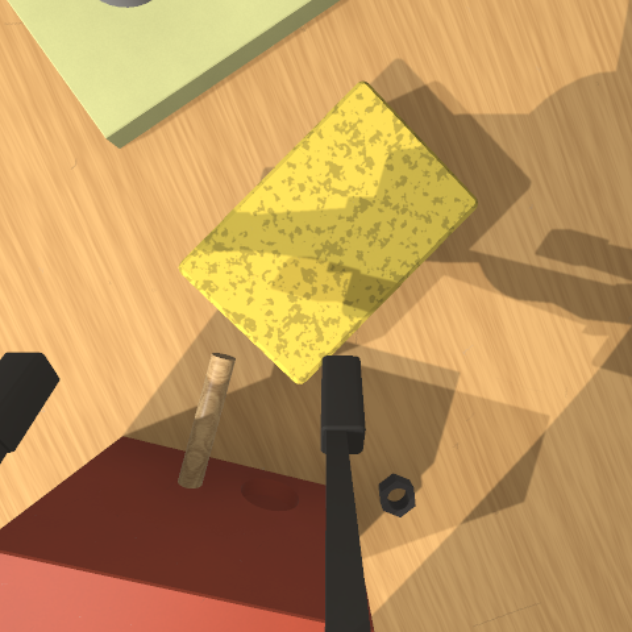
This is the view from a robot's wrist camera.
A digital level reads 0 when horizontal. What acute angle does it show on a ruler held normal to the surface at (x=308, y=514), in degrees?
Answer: 0
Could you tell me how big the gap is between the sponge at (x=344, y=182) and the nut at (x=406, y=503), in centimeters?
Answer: 6.9
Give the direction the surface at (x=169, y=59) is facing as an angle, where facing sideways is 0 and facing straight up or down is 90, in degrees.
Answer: 90
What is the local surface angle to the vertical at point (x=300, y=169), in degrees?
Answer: 90
